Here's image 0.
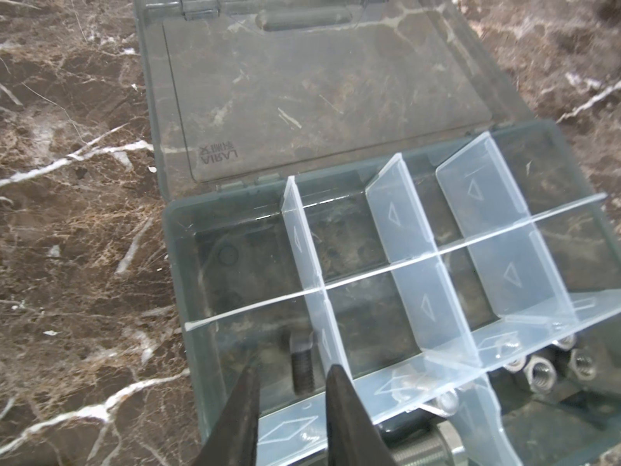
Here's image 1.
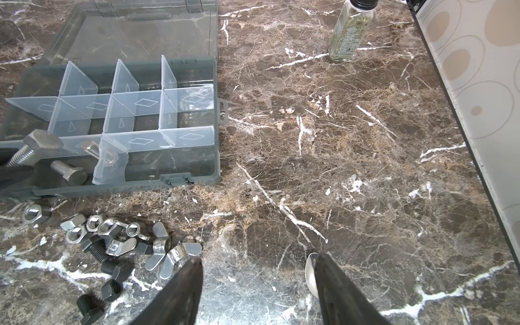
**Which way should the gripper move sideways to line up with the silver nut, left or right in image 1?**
left

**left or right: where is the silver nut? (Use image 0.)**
right

